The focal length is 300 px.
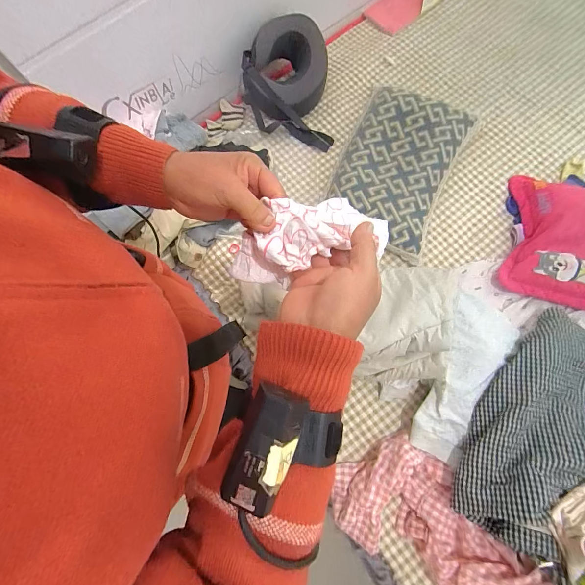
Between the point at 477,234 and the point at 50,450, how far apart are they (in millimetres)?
911

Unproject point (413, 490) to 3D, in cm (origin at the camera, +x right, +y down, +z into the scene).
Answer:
(24.6, 40.3, 60.8)

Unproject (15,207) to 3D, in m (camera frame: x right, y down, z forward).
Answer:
(-0.176, -0.054, 0.190)

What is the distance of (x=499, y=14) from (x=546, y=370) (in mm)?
1166

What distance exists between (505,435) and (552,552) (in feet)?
0.548

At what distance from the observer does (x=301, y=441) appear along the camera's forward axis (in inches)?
7.99

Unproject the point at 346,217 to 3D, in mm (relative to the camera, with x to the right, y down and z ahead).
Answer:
(51, -70, 279)

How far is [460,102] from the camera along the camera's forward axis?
0.893 meters

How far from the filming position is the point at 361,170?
2.541 feet

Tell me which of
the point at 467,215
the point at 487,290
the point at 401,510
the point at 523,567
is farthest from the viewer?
the point at 467,215

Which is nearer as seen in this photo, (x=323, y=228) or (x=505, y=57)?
(x=323, y=228)

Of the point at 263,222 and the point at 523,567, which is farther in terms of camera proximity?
the point at 523,567

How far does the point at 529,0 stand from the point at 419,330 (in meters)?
1.258

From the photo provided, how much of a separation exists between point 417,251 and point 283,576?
0.695 meters

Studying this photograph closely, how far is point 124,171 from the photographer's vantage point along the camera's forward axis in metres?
0.262

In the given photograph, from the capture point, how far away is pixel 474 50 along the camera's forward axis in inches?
36.60

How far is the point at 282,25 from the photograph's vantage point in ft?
2.641

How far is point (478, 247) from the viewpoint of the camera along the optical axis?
0.777 meters

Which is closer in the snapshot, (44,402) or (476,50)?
(44,402)

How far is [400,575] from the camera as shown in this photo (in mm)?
609

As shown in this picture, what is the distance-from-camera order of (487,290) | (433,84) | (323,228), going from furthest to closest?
(433,84), (487,290), (323,228)

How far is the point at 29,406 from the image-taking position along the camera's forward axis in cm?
13.3

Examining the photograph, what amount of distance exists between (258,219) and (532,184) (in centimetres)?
84.2
